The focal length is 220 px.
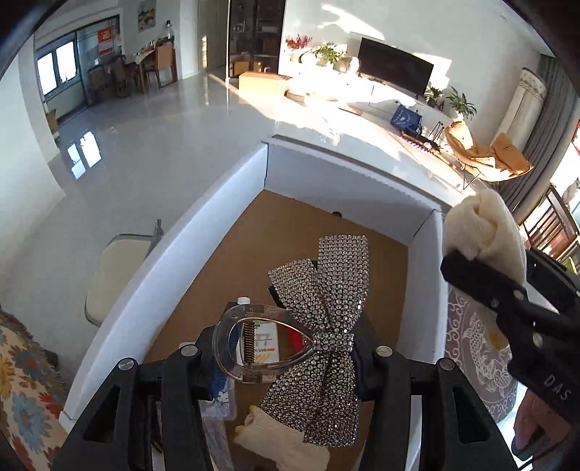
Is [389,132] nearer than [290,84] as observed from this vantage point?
Yes

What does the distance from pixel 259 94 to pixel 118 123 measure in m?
1.85

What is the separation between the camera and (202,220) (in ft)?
0.82

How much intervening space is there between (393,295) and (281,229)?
19.5 cm

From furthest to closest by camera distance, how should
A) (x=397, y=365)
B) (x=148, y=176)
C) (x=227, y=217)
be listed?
1. (x=148, y=176)
2. (x=227, y=217)
3. (x=397, y=365)

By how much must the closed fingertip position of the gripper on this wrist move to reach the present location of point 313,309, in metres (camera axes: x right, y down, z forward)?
(0.013, -0.009, -0.033)

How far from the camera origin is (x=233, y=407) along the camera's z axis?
18.8cm

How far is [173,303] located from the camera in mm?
250

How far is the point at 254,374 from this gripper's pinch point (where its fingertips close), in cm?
4.6

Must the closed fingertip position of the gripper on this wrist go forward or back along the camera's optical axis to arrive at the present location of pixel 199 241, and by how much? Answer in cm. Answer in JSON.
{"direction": "forward", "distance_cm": 13.1}

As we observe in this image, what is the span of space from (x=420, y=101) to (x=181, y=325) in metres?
2.94

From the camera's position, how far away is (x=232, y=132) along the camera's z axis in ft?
5.55

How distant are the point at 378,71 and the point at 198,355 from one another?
2991mm

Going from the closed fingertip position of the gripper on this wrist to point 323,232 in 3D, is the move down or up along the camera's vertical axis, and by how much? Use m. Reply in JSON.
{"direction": "up", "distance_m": 0.064}

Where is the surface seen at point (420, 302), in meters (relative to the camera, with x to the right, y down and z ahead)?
(0.173, 0.065, 0.241)

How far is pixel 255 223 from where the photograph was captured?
343mm

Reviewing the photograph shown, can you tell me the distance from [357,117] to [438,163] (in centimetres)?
98.7

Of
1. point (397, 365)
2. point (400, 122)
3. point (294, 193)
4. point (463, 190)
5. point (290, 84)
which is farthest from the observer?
point (290, 84)

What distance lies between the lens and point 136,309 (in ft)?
0.61

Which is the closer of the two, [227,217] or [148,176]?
[227,217]

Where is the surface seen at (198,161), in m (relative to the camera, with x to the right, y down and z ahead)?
(-0.624, -0.654, 1.444)

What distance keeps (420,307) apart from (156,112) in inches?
118.17

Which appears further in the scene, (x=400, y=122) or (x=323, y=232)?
(x=400, y=122)

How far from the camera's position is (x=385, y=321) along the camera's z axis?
270 millimetres

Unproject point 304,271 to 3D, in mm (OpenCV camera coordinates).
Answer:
(10, 10, 111)

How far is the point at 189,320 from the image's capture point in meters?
0.25

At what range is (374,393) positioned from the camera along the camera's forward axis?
0.206 ft
